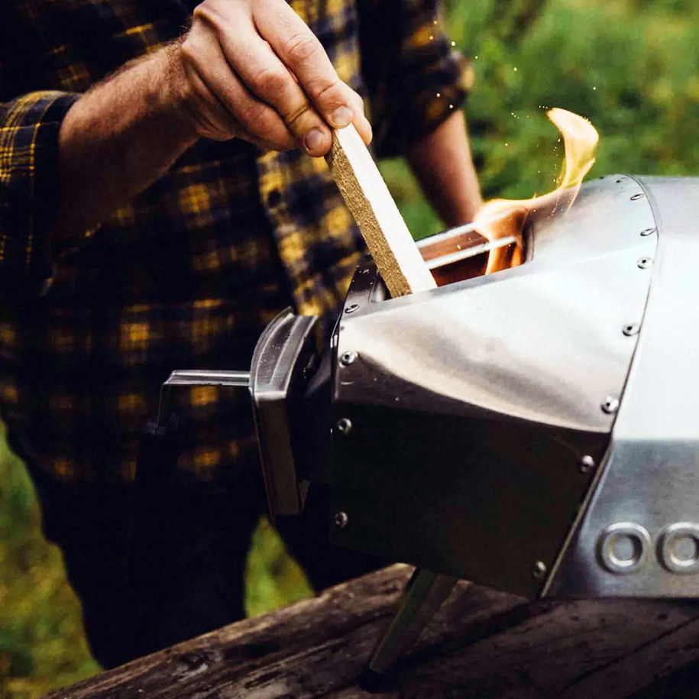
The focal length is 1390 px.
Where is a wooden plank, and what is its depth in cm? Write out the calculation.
Location: (377, 215)
Opposite edges: (335, 131), (415, 292)
Size in pixels = sqrt((415 - 335)^2 + (292 - 131)^2) = 180 px
True size: about 13.5 cm
Depth = focal length * true size / size in pixels = 1390 * 13.5 / 180 = 104.2 cm
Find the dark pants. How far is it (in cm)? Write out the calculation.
Location: (174, 556)
Opposite edges: (67, 568), (376, 559)
Size in pixels = sqrt((376 - 67)^2 + (568 - 559)^2) = 309 px
True size: about 30.8 cm
Depth = focal length * true size / size in pixels = 1390 * 30.8 / 309 = 138.6 cm
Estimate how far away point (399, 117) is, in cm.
155.8
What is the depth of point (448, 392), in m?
0.969
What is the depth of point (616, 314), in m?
0.970
